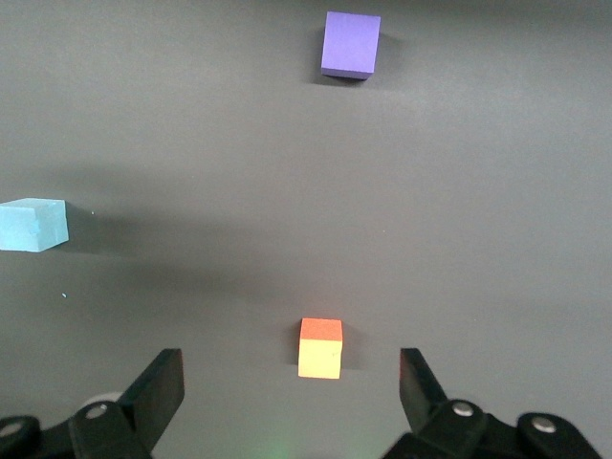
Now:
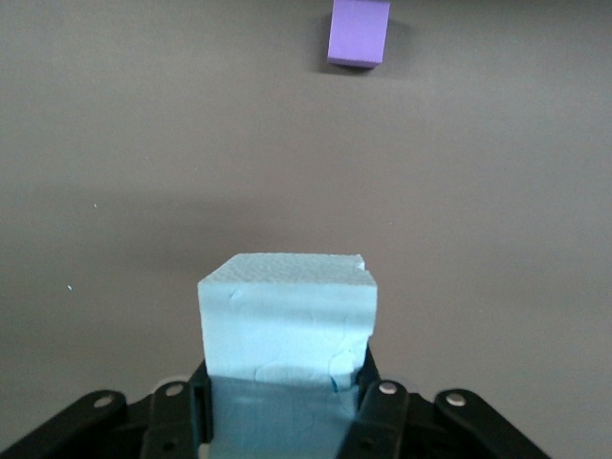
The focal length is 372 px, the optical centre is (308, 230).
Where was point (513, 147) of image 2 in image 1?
[503, 156]
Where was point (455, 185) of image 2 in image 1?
[447, 194]
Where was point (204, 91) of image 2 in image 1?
[201, 101]
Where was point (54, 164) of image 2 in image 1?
[53, 172]
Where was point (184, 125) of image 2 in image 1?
[181, 134]
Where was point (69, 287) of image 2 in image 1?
[63, 295]
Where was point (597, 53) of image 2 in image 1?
[580, 66]
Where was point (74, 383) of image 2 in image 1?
[65, 394]
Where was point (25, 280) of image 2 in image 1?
[20, 287]
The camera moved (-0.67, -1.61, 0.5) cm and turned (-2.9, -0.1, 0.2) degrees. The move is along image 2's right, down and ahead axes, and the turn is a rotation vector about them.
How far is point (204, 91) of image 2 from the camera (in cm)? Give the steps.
Same point in image 1: (201, 101)
Lens distortion: small
Without the rotation = (201, 101) rotated by (2.9, 0.1, -0.2) degrees = (199, 80)
Parallax in y = 80 - 91 = -11 px
Pixels from centre = 80 - 230 = -150 px
Depth = (focal length * move down - pixels from centre * move ahead) / parallax = (372 * (-1.61) - (-150) * 0.5) / (-11) = (-598.92 - (-75)) / (-11) = -523.92 / (-11) = 47.6 cm
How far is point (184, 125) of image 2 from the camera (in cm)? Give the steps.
Same point in image 1: (181, 134)
Lens distortion: small
Without the rotation = (181, 134) rotated by (2.9, 0.1, -0.2) degrees = (180, 114)
Parallax in y = 114 - 125 = -11 px
Pixels from centre = 114 - 230 = -116 px
Depth = (focal length * move down - pixels from centre * move ahead) / parallax = (372 * (-1.61) - (-116) * 0.5) / (-11) = (-598.92 - (-58)) / (-11) = -540.92 / (-11) = 49.2 cm
